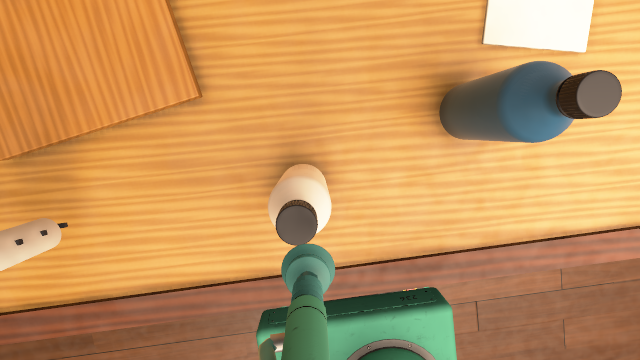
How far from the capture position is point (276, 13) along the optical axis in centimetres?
44.7

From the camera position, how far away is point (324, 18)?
0.45 m

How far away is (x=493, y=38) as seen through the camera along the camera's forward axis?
0.45 meters

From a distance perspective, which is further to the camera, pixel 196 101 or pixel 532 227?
pixel 532 227

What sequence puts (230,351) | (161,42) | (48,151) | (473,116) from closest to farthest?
1. (473,116)
2. (161,42)
3. (48,151)
4. (230,351)

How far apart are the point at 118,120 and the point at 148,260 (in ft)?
0.60

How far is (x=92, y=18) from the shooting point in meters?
0.43

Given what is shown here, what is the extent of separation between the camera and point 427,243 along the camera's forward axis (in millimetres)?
488

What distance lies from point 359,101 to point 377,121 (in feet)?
0.11

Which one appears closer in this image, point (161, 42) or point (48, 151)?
point (161, 42)

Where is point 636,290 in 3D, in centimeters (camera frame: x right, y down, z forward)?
(128.7, 44.9, 149.7)

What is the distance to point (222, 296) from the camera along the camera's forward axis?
481 millimetres

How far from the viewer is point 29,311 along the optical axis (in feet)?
1.57

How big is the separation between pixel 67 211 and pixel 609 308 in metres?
1.89

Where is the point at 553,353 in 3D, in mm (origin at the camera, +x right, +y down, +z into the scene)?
(968, 719, 1525)

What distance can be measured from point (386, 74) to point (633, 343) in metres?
1.81

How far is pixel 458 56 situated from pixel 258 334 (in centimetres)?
48.1

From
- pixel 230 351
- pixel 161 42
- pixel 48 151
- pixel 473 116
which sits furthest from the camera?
pixel 230 351

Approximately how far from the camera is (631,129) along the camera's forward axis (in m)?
0.47

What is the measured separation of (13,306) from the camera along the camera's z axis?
488mm

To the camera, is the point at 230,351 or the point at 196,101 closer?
the point at 196,101

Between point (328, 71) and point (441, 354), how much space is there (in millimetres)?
452

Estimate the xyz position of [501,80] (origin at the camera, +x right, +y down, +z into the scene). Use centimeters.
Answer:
(15.8, -8.7, 32.1)
